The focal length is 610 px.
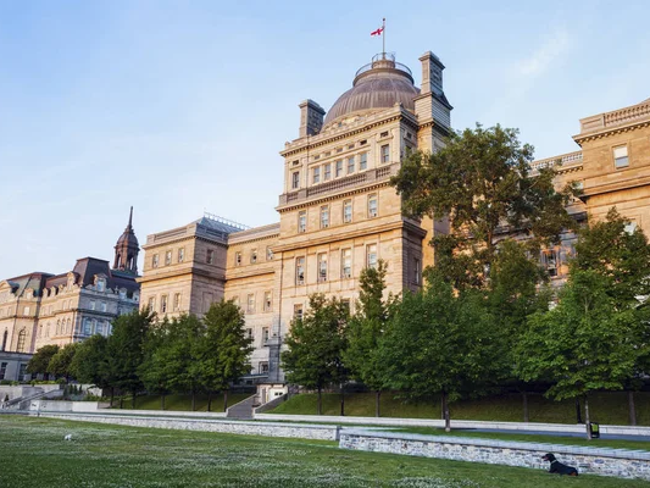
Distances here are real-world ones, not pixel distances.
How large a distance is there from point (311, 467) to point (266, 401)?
31206 mm

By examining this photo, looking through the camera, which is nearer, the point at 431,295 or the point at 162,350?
the point at 431,295

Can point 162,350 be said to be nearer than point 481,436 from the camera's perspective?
No

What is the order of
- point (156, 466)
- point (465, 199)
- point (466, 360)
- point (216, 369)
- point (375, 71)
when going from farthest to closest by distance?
point (375, 71)
point (216, 369)
point (465, 199)
point (466, 360)
point (156, 466)

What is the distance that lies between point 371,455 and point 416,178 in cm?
2334

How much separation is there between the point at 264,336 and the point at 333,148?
21390mm

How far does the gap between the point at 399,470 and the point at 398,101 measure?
40.2m

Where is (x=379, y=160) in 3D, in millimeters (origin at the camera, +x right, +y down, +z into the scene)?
(4549, -6936, 50911)

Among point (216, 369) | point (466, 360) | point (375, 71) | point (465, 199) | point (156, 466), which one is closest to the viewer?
point (156, 466)

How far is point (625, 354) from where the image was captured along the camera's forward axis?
85.6 feet

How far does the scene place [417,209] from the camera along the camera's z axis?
129 ft

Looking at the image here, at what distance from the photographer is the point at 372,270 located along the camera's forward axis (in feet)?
133

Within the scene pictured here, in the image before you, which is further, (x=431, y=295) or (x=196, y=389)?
(x=196, y=389)

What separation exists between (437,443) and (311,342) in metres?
21.3

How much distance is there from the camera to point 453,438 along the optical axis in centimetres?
1977

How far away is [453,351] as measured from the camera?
28.6 m

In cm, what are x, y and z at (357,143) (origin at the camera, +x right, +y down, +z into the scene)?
(285, -872, 5309)

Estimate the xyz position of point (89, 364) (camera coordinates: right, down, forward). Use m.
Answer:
(-21.10, 10.77, 54.33)

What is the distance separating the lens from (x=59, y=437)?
2483cm

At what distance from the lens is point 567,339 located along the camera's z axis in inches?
1026

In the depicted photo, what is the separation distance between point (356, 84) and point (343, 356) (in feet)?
110

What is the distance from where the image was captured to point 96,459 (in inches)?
674

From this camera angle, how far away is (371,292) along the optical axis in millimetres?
39963
